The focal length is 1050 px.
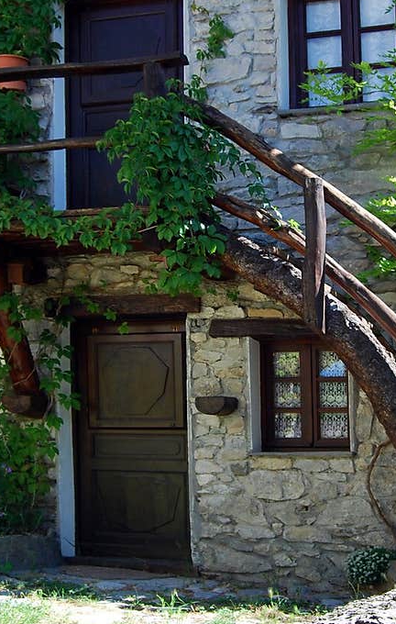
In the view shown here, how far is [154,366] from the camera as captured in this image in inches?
316

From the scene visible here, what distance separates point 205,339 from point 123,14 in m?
2.71

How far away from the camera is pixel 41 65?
757 centimetres

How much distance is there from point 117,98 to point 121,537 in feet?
10.9

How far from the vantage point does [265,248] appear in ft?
21.8

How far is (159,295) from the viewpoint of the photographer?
7727mm

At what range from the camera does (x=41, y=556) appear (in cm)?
772

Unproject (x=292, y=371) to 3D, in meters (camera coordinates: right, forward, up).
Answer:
(0.68, 7.56, -0.42)

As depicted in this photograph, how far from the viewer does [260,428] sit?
753 cm

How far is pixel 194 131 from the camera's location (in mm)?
6642

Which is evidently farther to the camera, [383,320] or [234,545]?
[234,545]

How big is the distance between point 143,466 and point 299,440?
4.19 ft

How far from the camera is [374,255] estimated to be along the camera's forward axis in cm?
699

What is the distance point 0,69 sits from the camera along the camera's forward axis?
23.0ft

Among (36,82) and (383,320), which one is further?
(36,82)

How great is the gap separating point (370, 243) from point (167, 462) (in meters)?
2.27

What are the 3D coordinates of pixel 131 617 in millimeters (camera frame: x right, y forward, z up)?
(-372, 6191, -1734)

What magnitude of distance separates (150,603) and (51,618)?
79 cm

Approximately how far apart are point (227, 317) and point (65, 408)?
1.46 meters

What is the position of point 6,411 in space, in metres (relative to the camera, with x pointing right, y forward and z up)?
(-1.42, 8.00, -0.73)

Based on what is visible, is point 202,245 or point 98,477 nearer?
point 202,245
